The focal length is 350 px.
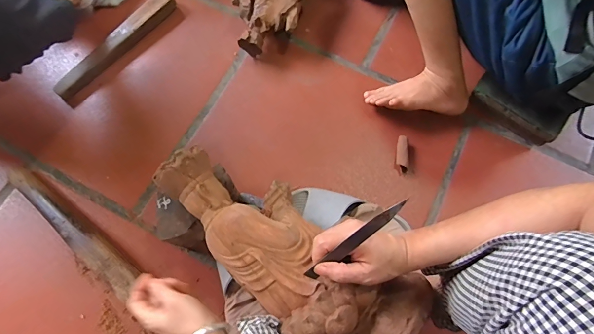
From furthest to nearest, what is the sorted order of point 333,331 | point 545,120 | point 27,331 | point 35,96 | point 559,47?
1. point 35,96
2. point 545,120
3. point 27,331
4. point 559,47
5. point 333,331

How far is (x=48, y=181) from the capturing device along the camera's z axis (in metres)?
0.697

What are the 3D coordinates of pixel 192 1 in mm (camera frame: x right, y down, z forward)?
(-247, -390, 826)

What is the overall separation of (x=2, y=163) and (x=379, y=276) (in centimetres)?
78.3

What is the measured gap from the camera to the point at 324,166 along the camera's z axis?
71.0 cm

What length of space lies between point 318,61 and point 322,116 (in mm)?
150

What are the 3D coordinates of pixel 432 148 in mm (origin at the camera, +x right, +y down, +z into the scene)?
(287, -40, 739)

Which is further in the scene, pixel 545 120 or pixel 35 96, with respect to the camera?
pixel 35 96

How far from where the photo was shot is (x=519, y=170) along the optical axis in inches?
28.68

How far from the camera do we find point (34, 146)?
28.51 inches

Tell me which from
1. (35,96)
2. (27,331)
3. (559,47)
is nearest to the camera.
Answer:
(559,47)

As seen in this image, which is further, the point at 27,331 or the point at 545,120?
the point at 545,120

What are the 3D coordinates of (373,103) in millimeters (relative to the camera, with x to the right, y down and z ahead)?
(157, -132, 724)

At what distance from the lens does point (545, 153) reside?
0.744m

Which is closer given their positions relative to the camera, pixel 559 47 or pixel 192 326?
pixel 192 326

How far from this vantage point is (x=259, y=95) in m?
0.730

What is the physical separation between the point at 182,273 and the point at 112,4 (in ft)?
2.112

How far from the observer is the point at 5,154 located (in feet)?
2.387

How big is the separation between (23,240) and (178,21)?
0.550 m

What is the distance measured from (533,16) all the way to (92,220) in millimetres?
843

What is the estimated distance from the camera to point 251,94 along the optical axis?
73.7cm

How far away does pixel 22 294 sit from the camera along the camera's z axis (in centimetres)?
62.8

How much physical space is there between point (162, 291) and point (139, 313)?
40mm
